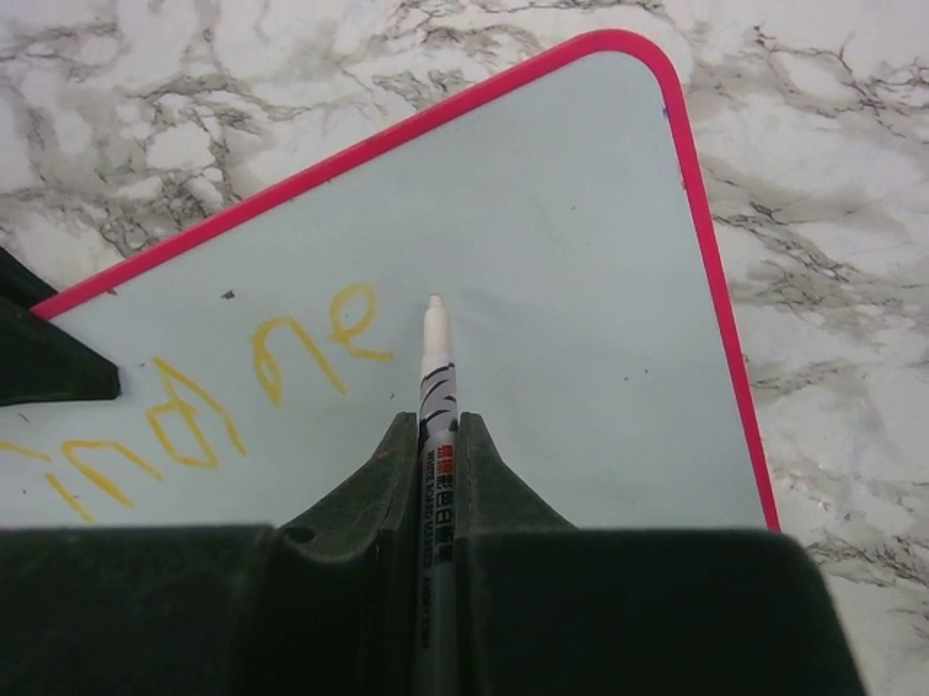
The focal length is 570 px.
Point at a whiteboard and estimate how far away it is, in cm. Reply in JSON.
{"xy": [530, 202], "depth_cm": 19.1}
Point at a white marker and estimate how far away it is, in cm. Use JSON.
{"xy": [437, 651], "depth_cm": 8.6}
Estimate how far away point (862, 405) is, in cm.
31.9
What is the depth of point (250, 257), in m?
0.190
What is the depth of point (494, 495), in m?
0.092
